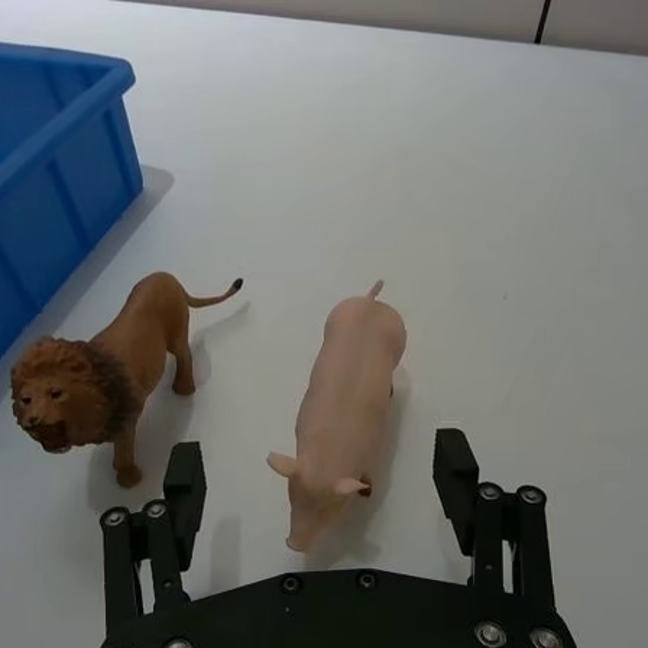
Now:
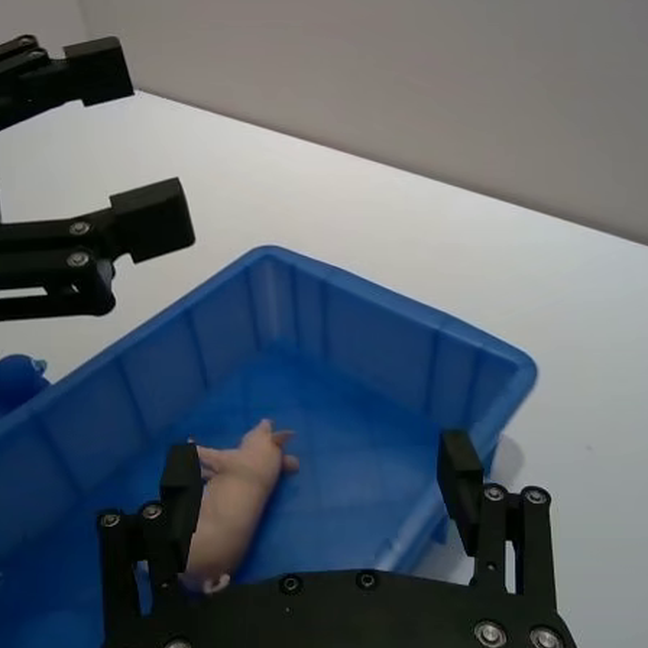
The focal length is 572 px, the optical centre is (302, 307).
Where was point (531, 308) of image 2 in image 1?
[187, 75]
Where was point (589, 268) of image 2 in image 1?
[241, 37]
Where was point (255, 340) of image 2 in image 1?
out of view
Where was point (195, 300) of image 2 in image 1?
out of view
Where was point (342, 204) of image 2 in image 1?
[5, 32]
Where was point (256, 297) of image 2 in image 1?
out of view
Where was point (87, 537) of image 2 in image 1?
out of view
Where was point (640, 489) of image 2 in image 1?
[266, 171]
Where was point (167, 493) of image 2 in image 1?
on the gripper
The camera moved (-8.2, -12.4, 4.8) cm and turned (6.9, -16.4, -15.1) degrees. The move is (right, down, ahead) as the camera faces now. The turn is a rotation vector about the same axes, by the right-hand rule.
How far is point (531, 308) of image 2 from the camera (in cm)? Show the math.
Same point in image 1: (187, 75)
Lens distortion: small
With the camera's turn undone = (187, 75) rotated by (-6.9, 16.4, 15.1) degrees = (405, 152)
Parallax in y = 152 - 308 = -156 px
Pixels from centre = 152 - 307 = -155 px
Depth = (focal length · move down - pixels from centre · move ahead) / parallax = (572 · (-12.4) - (-155) · 4.8) / (-156) = (-7092.8 - (-744)) / (-156) = -6348.8 / (-156) = 40.7 cm
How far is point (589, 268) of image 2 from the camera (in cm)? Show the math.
Same point in image 1: (241, 37)
Lens distortion: small
With the camera's turn undone = (241, 37) rotated by (-6.9, 16.4, 15.1) degrees = (466, 126)
Parallax in y = 126 - 268 = -142 px
Pixels from centre = 126 - 307 = -181 px
Depth = (focal length · move down - pixels from centre · move ahead) / parallax = (572 · (-12.4) - (-181) · 4.8) / (-142) = (-7092.8 - (-868.8)) / (-142) = -6224 / (-142) = 43.8 cm
